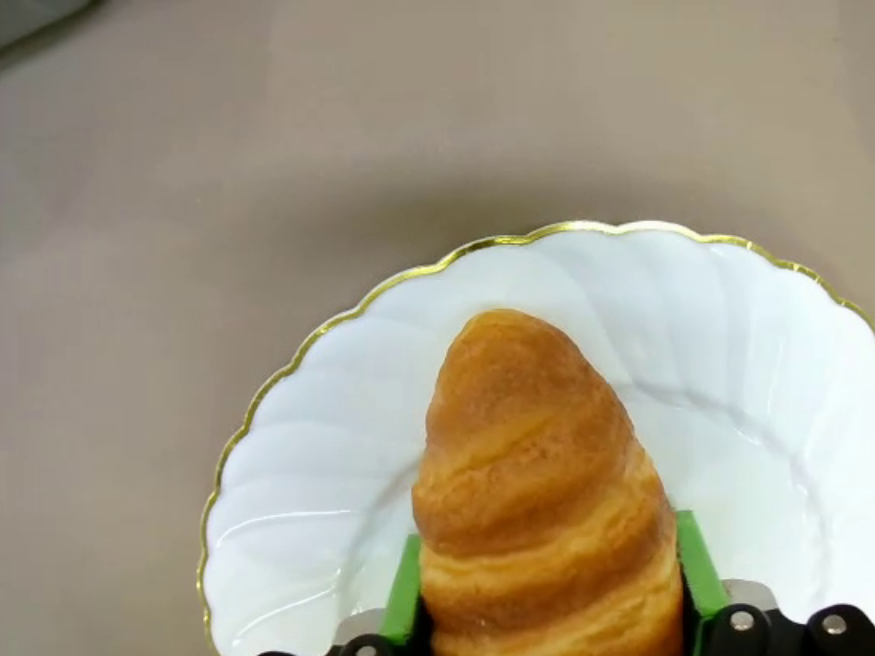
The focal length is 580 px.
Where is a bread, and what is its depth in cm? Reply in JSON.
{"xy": [552, 580], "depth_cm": 10.6}
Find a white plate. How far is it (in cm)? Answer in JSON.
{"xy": [779, 420], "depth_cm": 13.6}
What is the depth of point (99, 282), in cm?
12.9
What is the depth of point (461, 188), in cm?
12.9
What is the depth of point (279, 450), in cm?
13.0
